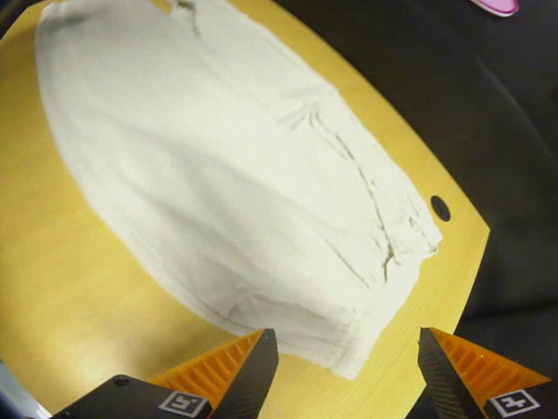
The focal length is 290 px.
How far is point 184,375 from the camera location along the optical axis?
0.097 m

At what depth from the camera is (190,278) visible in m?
0.208

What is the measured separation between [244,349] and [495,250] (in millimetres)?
673

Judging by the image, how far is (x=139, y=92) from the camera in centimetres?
27.3

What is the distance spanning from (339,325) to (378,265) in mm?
92

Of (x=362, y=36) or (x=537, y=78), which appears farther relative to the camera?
(x=362, y=36)

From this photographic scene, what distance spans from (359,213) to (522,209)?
421 mm

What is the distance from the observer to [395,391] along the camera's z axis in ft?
0.723

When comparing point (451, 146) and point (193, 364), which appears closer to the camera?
point (193, 364)

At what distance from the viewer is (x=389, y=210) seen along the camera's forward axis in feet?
1.188

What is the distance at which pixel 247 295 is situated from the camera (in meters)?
0.219

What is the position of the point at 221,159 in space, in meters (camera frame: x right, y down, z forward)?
(-0.058, -0.055, 0.275)

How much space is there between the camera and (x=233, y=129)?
30.3 centimetres

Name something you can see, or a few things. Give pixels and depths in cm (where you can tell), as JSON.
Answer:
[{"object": "waist", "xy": [397, 228], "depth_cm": 34.5}, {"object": "trousers", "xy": [216, 168], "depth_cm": 26.6}, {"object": "table", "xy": [29, 274]}]

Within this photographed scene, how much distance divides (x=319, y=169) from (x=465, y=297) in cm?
31.9

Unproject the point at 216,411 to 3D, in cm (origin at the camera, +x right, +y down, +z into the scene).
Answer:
(-2.7, 7.6, 7.3)

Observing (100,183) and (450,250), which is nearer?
(100,183)

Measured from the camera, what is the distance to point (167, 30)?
0.351m
